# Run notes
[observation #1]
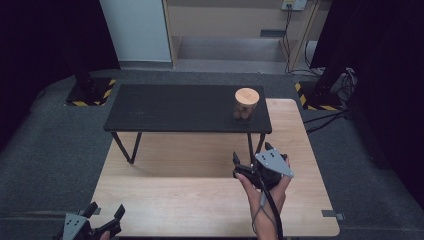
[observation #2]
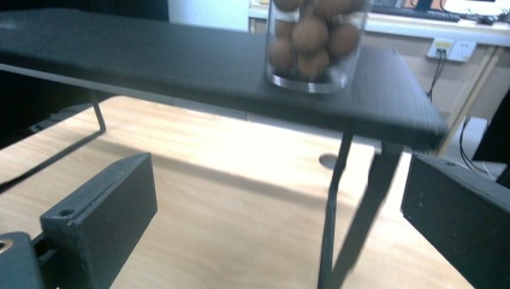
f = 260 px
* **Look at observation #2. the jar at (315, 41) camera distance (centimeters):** 16.8
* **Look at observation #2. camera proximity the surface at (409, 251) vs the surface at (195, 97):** surface at (195, 97)
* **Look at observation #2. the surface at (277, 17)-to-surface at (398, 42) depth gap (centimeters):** 118.7
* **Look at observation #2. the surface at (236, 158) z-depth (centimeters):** 46.4
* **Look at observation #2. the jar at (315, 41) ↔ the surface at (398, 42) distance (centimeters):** 147.0
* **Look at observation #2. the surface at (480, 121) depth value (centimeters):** 148.9
